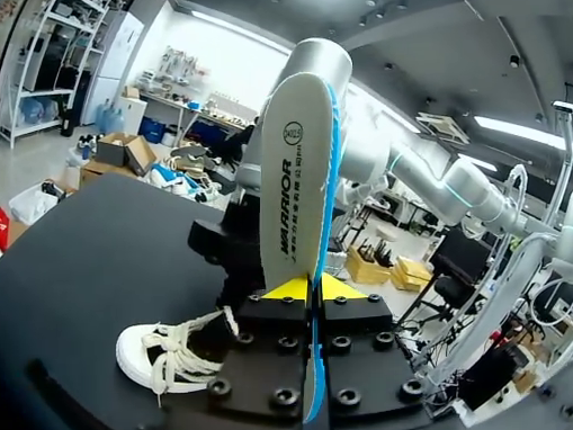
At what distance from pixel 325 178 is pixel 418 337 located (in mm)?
1469

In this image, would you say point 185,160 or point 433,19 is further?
point 433,19

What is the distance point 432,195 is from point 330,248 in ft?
4.989

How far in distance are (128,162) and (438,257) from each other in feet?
7.091

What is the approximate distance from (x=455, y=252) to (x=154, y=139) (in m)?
4.460

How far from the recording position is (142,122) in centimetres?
344.0

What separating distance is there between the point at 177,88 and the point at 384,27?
3.940 meters

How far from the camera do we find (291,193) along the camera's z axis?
0.359ft

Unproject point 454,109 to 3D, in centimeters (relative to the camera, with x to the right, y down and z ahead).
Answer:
(377.8, -233.9, 402.5)

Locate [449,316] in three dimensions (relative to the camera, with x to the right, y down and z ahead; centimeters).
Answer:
(163.8, 113.2, 189.0)

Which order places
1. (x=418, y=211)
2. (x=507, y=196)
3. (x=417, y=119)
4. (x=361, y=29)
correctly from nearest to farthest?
1. (x=507, y=196)
2. (x=361, y=29)
3. (x=417, y=119)
4. (x=418, y=211)

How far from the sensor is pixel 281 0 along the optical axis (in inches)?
120.53

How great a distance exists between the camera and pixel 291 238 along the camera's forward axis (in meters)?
0.116

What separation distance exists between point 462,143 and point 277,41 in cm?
480.1

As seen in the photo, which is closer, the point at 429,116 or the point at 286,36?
the point at 286,36

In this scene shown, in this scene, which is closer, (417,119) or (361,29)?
(361,29)

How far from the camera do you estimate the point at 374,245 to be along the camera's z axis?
2.893 meters

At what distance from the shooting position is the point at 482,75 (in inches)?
93.56

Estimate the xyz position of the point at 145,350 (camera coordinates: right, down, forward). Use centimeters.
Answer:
(-18.3, 17.5, 22.6)

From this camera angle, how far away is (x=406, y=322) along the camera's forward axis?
1858 millimetres

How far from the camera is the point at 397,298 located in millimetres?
2293

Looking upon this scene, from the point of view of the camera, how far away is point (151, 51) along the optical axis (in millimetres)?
3387

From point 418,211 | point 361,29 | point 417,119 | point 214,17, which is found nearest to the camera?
point 361,29
